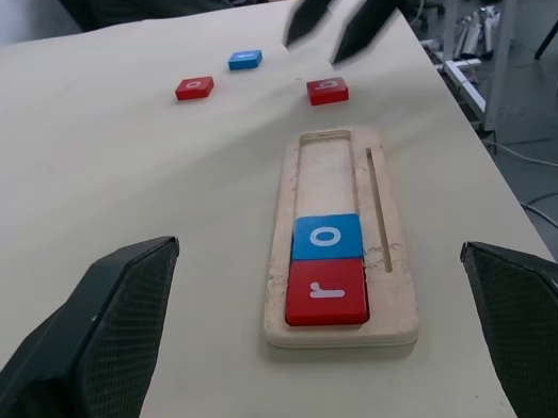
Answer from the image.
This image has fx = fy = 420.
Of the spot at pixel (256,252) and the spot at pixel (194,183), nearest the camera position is the spot at pixel (256,252).
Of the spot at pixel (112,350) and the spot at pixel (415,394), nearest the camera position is the spot at pixel (112,350).
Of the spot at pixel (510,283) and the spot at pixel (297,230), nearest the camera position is the spot at pixel (510,283).
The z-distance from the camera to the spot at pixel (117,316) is 6.7 cm.
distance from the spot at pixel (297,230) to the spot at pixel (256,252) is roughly 2.3 cm
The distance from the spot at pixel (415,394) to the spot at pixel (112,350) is 10.4 cm.
